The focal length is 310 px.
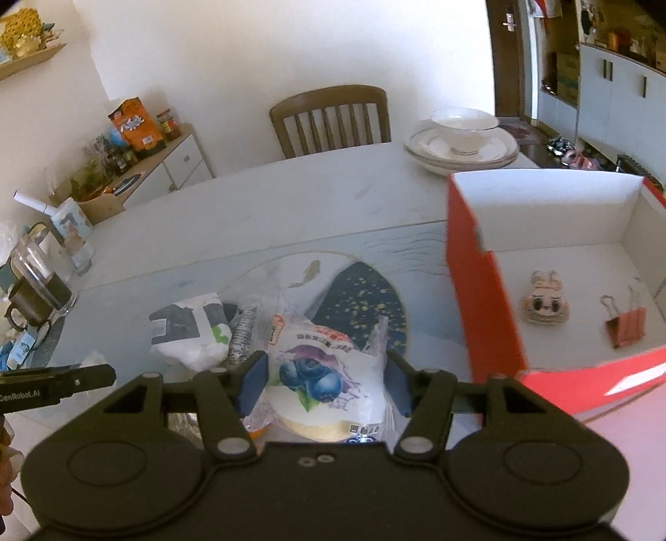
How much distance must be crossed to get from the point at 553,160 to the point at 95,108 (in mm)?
2871

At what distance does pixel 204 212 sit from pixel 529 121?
10.137 feet

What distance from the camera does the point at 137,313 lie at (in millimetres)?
405

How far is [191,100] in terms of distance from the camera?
1.038m

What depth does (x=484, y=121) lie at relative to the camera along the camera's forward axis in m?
0.408

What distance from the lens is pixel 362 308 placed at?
0.321 meters

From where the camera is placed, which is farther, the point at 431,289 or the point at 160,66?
the point at 160,66

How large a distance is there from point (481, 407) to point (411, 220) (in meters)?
0.351

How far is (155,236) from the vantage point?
557 mm

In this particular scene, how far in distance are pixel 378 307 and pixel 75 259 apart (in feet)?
2.264

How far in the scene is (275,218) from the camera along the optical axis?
478 mm

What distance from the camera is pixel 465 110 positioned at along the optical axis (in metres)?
0.433

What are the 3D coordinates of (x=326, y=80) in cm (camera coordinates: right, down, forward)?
(0.0, -78.5, 100.9)

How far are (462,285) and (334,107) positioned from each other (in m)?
1.049

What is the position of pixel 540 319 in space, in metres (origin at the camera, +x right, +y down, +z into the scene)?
(0.203, 0.032, 0.243)

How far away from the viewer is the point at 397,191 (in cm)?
45.5

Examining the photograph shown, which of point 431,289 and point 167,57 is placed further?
point 167,57

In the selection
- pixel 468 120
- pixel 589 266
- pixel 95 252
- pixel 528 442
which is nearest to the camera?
pixel 528 442

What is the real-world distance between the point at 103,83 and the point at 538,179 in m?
1.595

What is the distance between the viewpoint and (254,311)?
0.344 meters

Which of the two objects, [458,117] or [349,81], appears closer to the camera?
[458,117]

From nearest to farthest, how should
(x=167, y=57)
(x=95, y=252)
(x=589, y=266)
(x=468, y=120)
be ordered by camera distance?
(x=589, y=266) → (x=468, y=120) → (x=95, y=252) → (x=167, y=57)

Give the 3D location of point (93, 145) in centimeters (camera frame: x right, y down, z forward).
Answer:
(-92.1, -55.4, 87.8)
